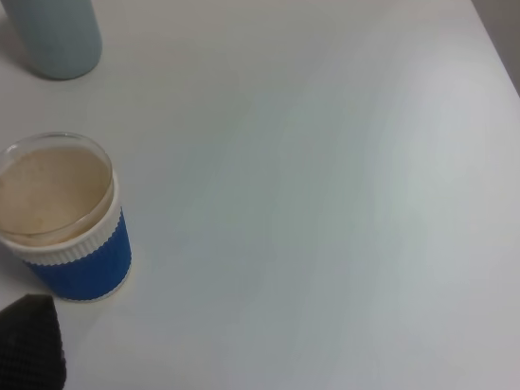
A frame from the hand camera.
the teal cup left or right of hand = Left.
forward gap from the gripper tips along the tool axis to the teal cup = 370 mm.
